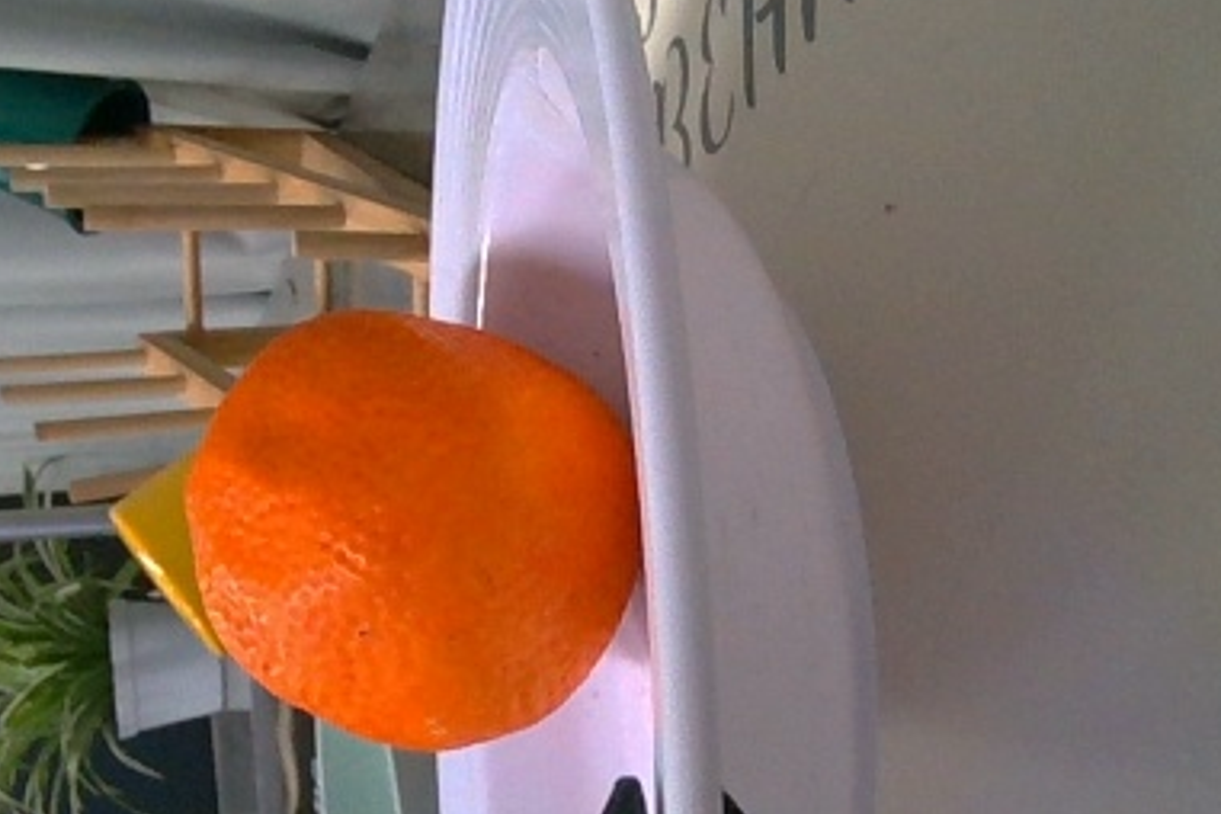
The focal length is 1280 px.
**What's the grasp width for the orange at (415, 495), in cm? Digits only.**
6.0

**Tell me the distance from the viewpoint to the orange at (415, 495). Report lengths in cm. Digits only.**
15.5

